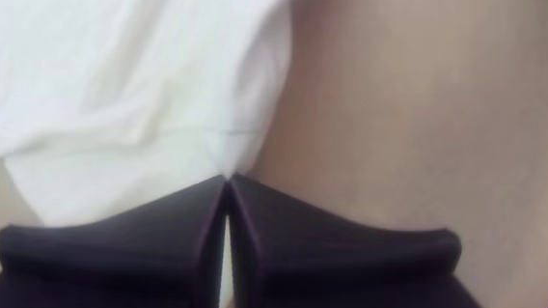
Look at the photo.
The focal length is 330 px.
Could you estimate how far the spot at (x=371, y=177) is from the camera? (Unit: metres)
Its depth is about 0.160 metres.
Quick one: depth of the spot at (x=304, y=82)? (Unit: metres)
It's about 0.154 metres away.
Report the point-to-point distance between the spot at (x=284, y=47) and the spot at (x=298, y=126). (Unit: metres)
I get 0.038 metres.
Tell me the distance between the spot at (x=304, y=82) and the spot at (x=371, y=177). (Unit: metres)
Straight line: 0.057 metres.
